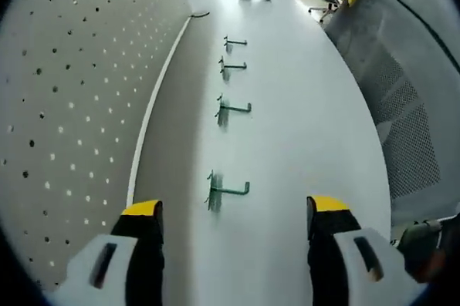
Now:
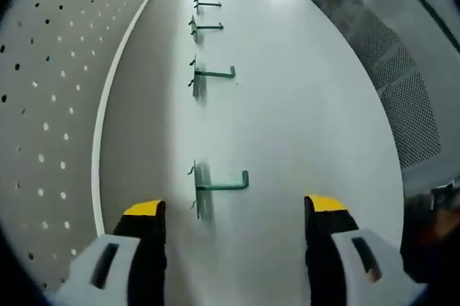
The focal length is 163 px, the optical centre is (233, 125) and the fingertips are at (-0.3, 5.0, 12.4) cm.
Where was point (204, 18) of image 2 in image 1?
[232, 56]
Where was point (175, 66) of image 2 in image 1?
[206, 98]
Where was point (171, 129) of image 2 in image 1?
[199, 146]
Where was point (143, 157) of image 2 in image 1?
[175, 164]
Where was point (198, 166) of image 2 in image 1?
[215, 176]
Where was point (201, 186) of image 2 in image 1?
[214, 188]
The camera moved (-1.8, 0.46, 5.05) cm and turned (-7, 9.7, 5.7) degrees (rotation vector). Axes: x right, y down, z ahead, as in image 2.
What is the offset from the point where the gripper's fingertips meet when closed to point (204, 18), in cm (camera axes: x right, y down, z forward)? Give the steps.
Match in image 1: (232, 56)
Lens distortion: too large to triangulate
Estimated depth ~ 20.3 cm
Right of the camera ~ -4.3 cm
Down from the camera ~ -16.1 cm
From the fingertips = (right, down, depth) - fingertips = (-4.3, -16.1, 20.3) - (-0.3, 5.0, 12.4) = (-4.0, -21.1, 7.9) cm
Between the fingers? no
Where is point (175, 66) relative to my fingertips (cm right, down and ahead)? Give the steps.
Match in image 1: (206, 98)
Lens distortion: too large to triangulate
Estimated depth ~ 16.7 cm
Right of the camera ~ -6.5 cm
Down from the camera ~ -6.7 cm
From the fingertips = (right, down, depth) - fingertips = (-6.5, -6.7, 16.7) - (-0.3, 5.0, 12.4) = (-6.2, -11.7, 4.3) cm
Between the fingers? no
